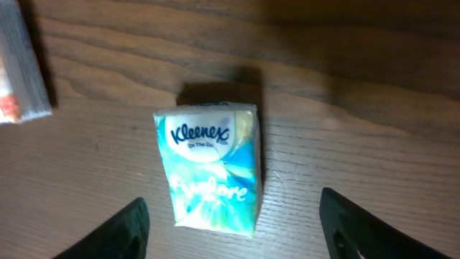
How far must the end effector travel sideways and vertically to aim directly at the small Kleenex tissue pack, in centimeters? Just the number. Count right and up as positive.
[-0.9, 2.2]

Measured only along the gripper's pointing direction, how far away from the fingertips is the small Kleenex tissue pack, in centimeters? Just the number.
3.1

